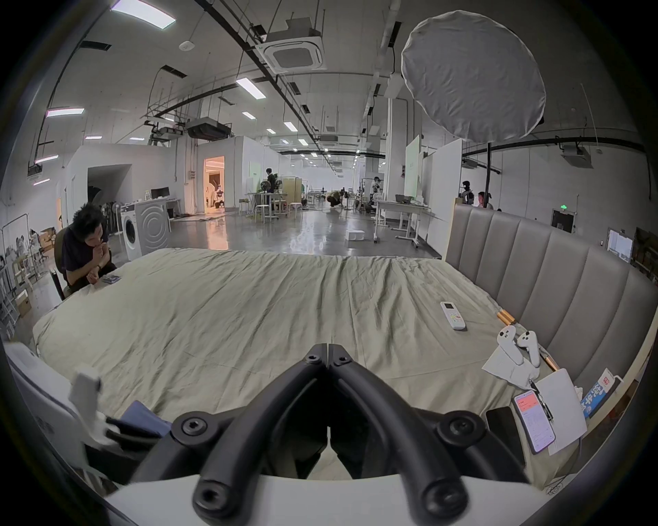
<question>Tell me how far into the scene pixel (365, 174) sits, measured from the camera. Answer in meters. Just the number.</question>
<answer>6.790</answer>
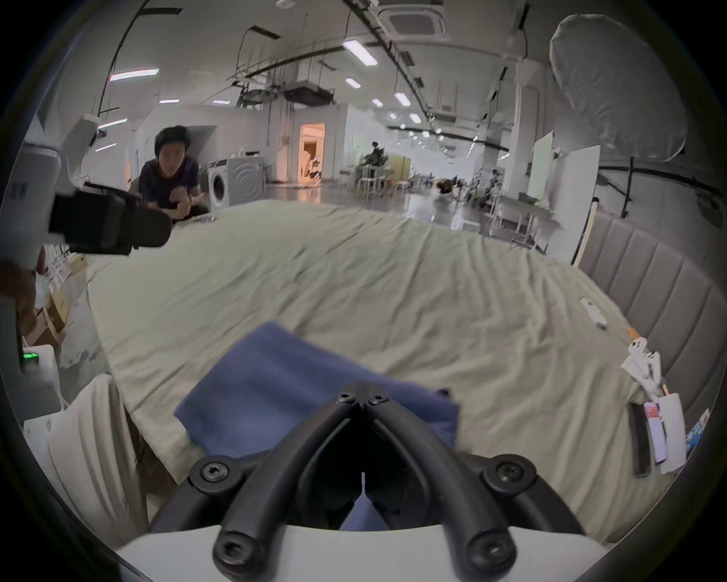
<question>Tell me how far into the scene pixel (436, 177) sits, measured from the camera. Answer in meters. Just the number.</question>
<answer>6.253</answer>
